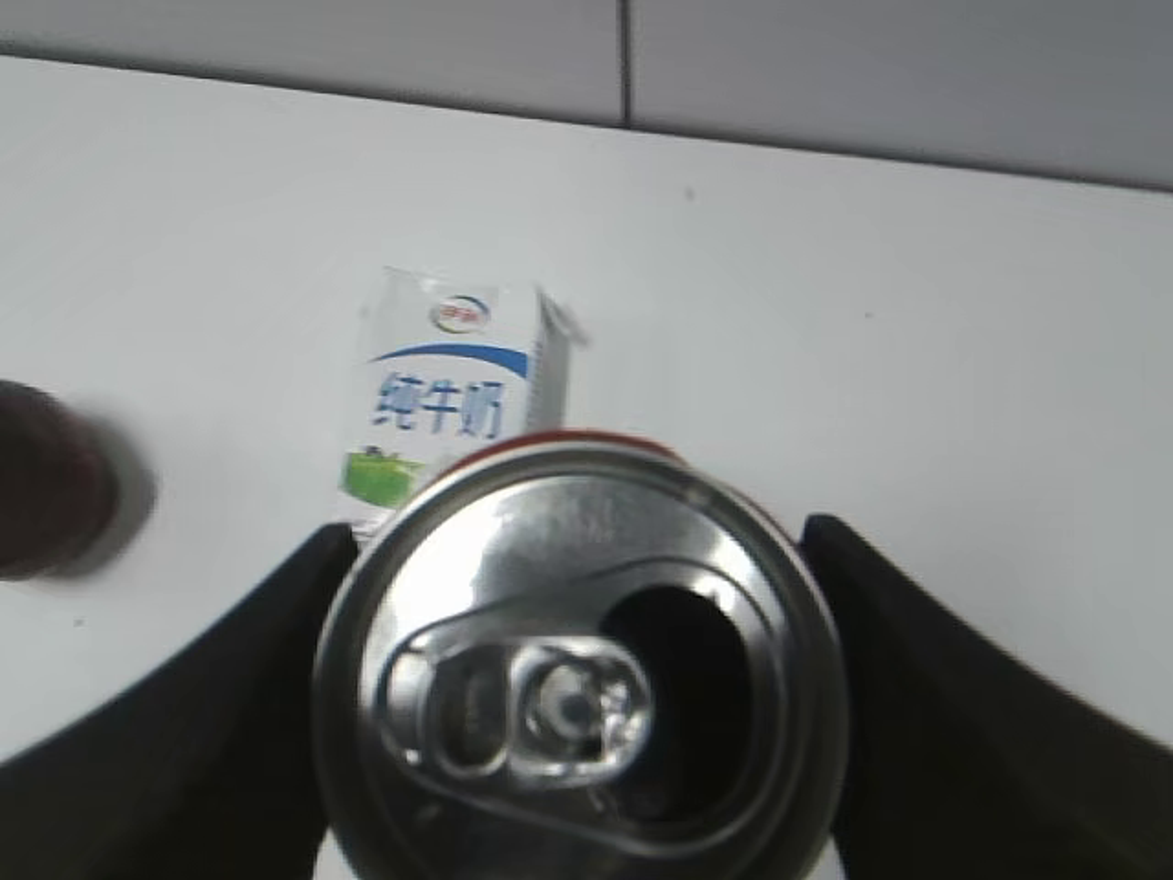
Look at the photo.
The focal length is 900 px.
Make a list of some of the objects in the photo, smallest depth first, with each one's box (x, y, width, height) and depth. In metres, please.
- dark brown cylindrical object: [0, 380, 115, 199], 0.316 m
- white milk carton: [337, 270, 231, 271], 0.323 m

